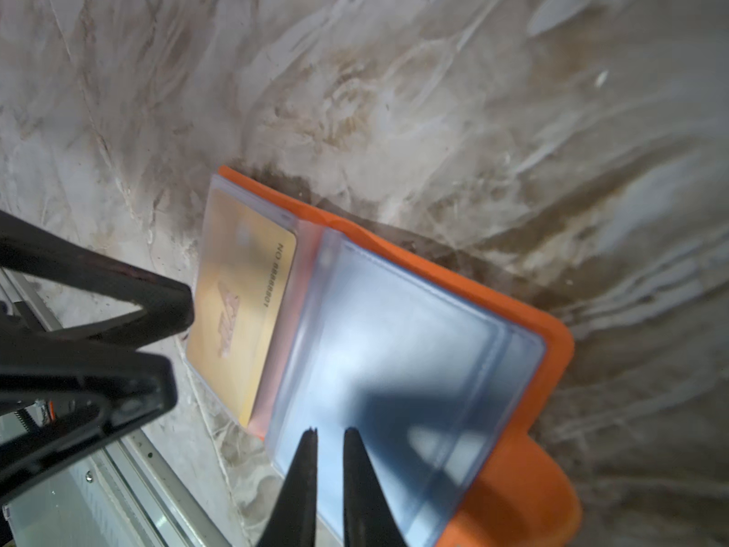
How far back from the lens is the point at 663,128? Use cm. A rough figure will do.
7 centimetres or so.

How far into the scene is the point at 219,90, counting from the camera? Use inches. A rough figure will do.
I'd say 5 inches.

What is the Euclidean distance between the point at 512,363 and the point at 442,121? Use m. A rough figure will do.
approx 0.06 metres

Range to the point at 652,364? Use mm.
I'd estimate 77 millimetres.

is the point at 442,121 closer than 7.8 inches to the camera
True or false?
true

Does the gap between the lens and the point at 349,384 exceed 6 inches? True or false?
false

